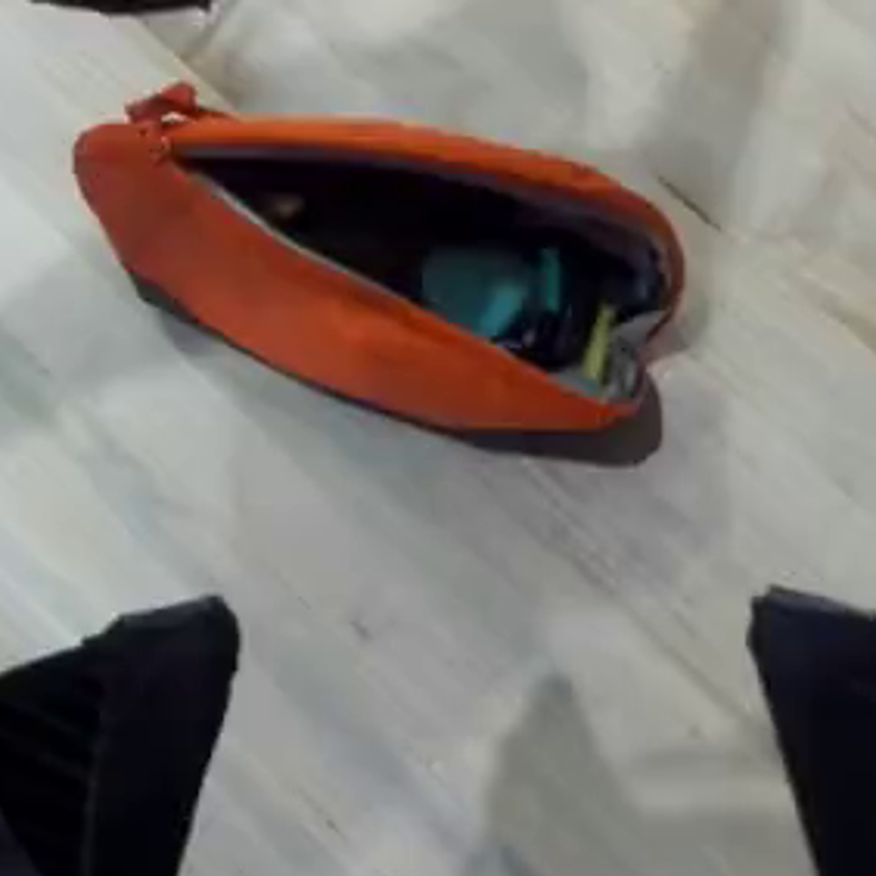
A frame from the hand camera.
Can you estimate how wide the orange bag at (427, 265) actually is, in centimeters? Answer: 9.7 cm
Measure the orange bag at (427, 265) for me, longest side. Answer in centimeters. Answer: 22.2 cm
